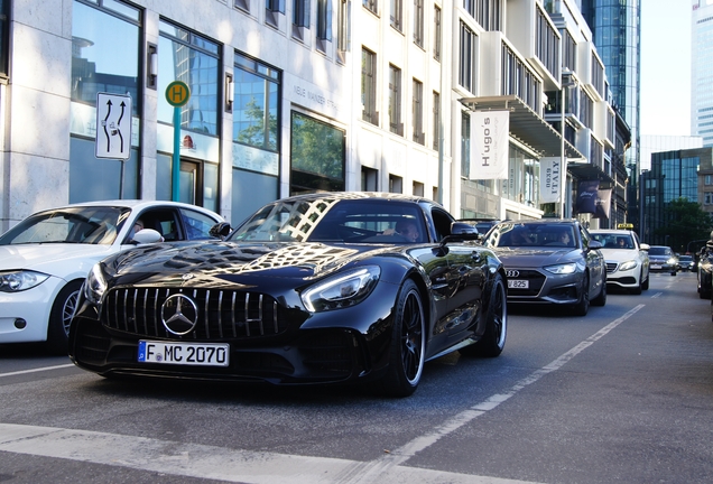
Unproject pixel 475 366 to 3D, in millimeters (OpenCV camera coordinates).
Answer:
(984, 1030, 7754)

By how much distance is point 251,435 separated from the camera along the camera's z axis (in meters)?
4.63

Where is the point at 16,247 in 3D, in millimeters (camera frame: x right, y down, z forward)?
(-3223, 48, 8914)

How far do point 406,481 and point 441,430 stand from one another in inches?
43.6

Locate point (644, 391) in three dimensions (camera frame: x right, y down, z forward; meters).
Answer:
(2.02, 1.05, 6.61)

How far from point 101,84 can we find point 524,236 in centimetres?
858

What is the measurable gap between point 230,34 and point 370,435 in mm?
19013

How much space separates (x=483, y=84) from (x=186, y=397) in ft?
139

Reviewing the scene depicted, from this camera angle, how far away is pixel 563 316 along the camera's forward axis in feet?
45.9

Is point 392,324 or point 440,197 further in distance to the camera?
point 440,197

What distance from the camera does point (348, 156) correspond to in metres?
29.4

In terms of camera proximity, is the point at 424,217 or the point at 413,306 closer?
the point at 413,306

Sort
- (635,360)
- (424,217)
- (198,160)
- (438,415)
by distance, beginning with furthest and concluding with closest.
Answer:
(198,160) > (635,360) > (424,217) > (438,415)

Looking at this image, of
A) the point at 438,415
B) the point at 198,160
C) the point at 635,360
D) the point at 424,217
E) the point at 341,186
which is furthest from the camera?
the point at 341,186

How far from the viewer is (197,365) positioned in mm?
5270

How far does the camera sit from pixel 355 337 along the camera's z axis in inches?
208

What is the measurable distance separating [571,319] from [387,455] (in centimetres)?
952

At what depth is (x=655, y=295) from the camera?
21.6 metres

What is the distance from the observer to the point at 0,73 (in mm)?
15164

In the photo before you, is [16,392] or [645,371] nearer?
[16,392]

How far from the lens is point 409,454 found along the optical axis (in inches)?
170

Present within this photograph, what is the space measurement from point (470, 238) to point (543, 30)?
56225 mm

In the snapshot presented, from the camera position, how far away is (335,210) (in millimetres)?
7062
